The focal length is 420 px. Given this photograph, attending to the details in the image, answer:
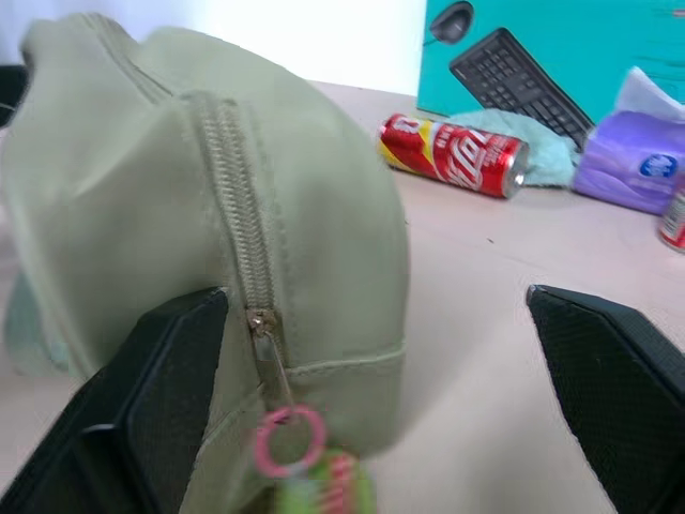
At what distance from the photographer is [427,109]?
0.63 metres

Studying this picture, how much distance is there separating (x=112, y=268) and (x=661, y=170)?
0.42 metres

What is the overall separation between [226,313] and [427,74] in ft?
1.98

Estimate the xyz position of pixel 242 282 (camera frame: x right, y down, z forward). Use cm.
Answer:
(-2.3, 0.6, 10.2)

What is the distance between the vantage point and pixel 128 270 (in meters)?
0.09

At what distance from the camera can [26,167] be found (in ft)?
0.27

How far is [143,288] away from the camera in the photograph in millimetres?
91

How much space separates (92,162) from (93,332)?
35mm

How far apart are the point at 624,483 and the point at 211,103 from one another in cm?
10.5

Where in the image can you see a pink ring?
(287, 439)

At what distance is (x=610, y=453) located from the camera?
72mm

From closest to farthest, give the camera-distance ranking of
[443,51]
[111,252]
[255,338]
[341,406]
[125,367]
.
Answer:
1. [125,367]
2. [111,252]
3. [255,338]
4. [341,406]
5. [443,51]

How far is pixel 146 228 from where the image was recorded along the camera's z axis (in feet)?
0.29

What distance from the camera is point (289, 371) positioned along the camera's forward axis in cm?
11.6

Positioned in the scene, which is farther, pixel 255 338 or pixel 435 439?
pixel 435 439

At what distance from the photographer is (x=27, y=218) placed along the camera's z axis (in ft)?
0.26

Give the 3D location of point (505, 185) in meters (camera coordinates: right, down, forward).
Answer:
(0.154, -0.065, 0.385)

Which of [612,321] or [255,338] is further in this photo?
[255,338]
